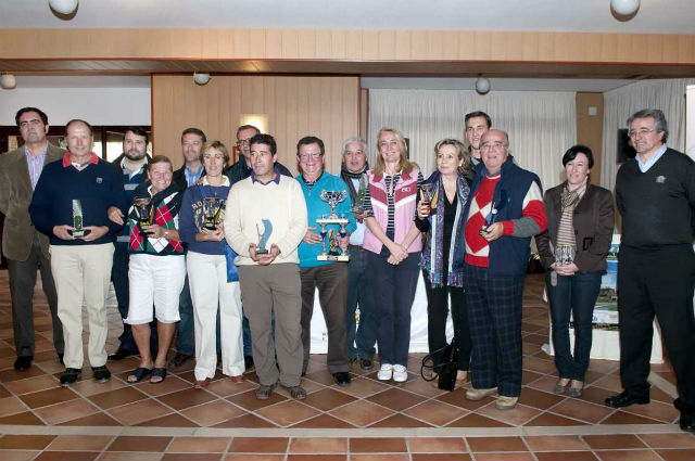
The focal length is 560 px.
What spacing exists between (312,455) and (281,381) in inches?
34.3

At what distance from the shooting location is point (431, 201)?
139 inches

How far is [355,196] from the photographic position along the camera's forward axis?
394cm

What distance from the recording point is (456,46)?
238 inches

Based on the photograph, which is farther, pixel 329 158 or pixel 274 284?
pixel 329 158

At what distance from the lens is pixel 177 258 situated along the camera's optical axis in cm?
376

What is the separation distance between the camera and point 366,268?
158 inches

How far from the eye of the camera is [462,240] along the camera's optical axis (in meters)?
3.50

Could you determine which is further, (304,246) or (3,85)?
(3,85)

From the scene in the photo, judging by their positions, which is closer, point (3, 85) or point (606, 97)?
point (3, 85)

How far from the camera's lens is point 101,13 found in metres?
5.46

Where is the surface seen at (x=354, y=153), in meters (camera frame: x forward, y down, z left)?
(3.99, -0.55, -0.05)

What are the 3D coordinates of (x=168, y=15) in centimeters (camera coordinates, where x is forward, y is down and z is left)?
(557, -214, 178)

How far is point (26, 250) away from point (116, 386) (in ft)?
4.16

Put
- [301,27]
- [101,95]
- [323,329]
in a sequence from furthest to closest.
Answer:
[101,95], [301,27], [323,329]

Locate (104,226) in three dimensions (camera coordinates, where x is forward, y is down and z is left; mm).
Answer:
(3805, -30, 1654)

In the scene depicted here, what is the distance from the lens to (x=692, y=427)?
10.1 ft

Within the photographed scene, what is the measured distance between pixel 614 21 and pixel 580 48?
0.49 m

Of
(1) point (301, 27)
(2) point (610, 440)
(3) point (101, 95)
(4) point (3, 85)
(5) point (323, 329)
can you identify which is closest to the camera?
(2) point (610, 440)

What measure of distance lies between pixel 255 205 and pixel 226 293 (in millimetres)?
705

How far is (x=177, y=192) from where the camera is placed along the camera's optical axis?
151 inches

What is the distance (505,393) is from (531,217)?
3.58 ft

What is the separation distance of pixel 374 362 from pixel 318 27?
3.63 metres
